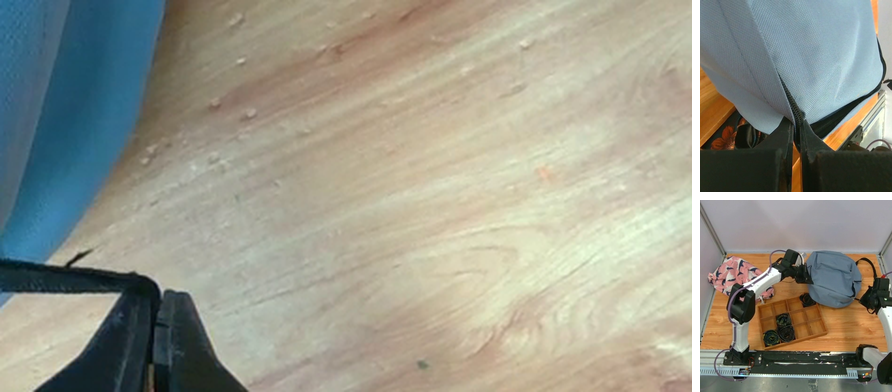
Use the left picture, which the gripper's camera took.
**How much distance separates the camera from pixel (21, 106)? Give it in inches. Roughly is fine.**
It's roughly 6 in from the lens.

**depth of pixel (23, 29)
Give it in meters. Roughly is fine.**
Close to 0.15 m.

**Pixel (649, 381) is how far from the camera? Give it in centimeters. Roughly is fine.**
Somewhere near 27 cm.

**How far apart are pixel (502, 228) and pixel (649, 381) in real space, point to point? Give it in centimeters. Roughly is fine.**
Best guess: 6 cm.

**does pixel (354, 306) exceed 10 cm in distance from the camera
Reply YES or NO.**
YES.

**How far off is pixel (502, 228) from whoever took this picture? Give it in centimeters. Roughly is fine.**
Pixel (502, 228) sits about 26 cm away.

